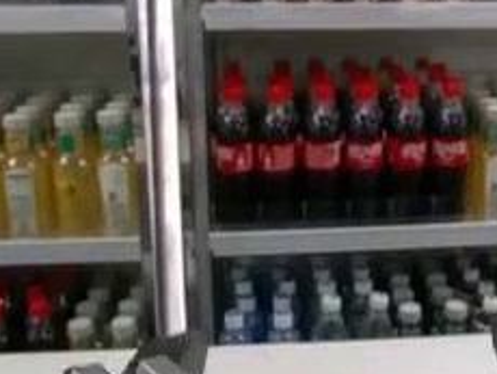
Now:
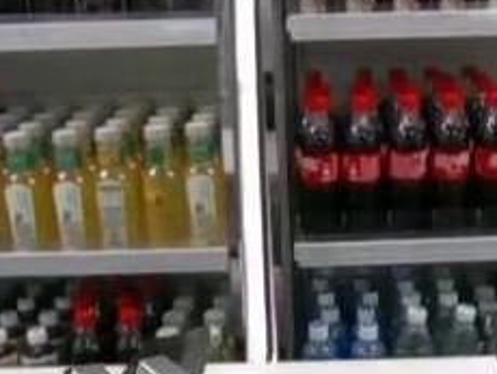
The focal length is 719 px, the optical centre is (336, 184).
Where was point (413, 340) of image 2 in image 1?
[328, 328]
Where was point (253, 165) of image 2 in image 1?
[173, 153]
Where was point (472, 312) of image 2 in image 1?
[385, 300]
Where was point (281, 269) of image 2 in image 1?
[196, 258]
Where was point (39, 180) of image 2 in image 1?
out of view
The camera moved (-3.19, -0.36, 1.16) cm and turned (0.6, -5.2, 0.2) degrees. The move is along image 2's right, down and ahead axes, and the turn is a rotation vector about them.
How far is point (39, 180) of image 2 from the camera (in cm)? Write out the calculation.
Same point in image 1: out of view, so can't triangulate
Depth by eye ~ 115.1 cm
